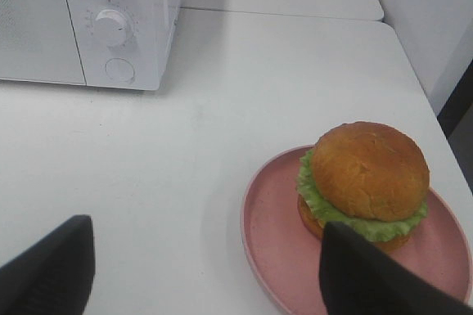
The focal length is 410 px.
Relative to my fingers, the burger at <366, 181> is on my right.
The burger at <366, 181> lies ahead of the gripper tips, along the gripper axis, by 8 inches.
